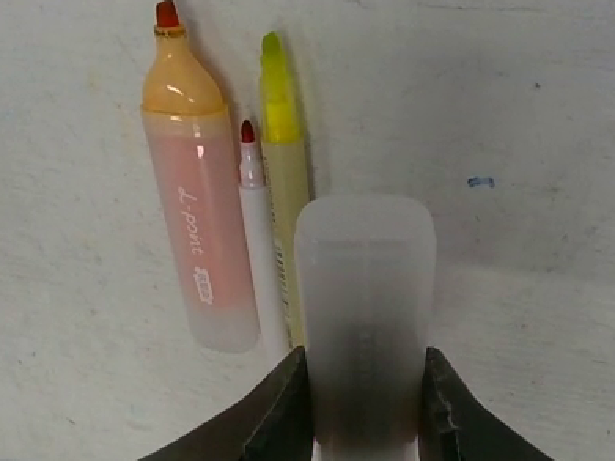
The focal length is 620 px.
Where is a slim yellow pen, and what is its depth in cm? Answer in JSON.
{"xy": [285, 158], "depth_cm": 15.8}
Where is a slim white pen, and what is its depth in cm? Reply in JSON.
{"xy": [257, 213], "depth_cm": 17.1}
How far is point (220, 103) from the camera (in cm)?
15.7
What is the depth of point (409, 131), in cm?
15.5
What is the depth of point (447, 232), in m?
0.168
